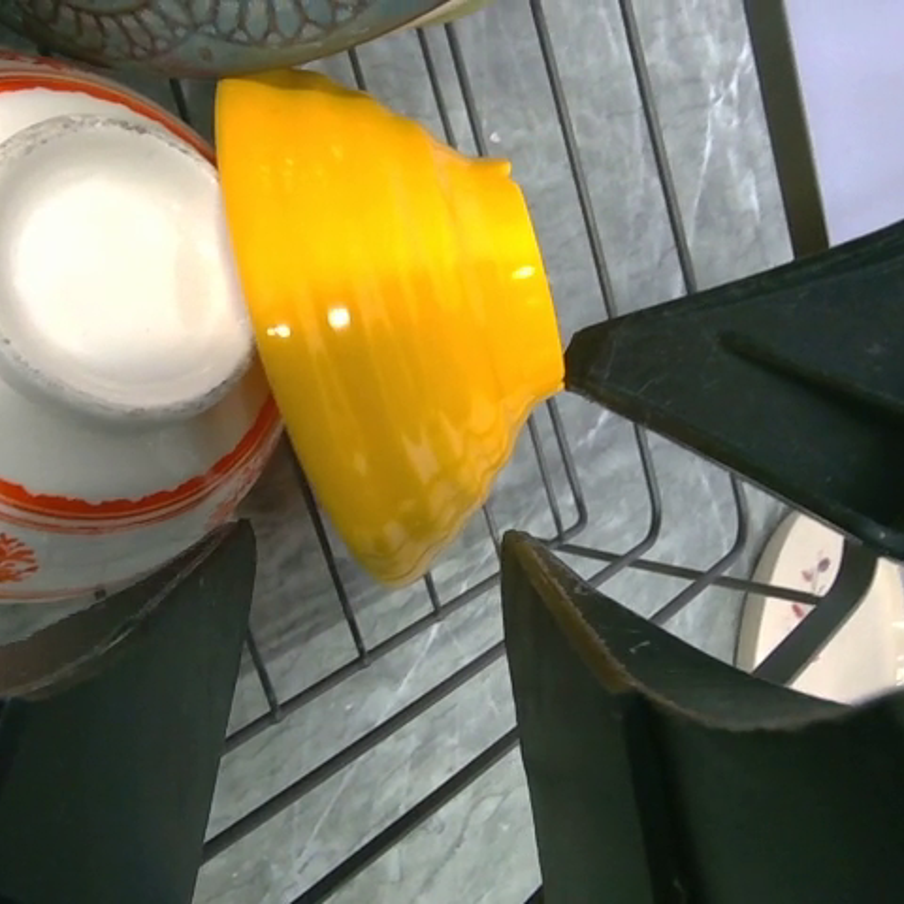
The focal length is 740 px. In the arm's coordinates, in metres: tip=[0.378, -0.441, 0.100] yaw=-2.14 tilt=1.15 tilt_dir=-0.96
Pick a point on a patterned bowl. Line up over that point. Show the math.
Patterned bowl: at (194, 38)
Spot straight below the gripper: (375, 544)
Offset right in the image ~ -0.047 m
Offset up in the image ~ 0.083 m
Image right, in the arm's axes = (cos(yaw), sin(yaw)) = (cos(-2.14), sin(-2.14)) = (-0.539, -0.842)
Image up, in the arm's axes = (-sin(yaw), cos(yaw)) = (0.842, -0.539)
Move = offset right * image right + offset up * image up = -0.047 * (-0.539, -0.842) + 0.083 * (0.842, -0.539) = (0.095, -0.005) m
Goal = tip + move = (0.378, -0.441) + (0.095, -0.005) = (0.473, -0.446) m
Length of the move = sqrt(0.095**2 + (-0.005)**2) = 0.095 m
Lined up before moving (within 0.02 m)? 0.095 >= 0.02, so no
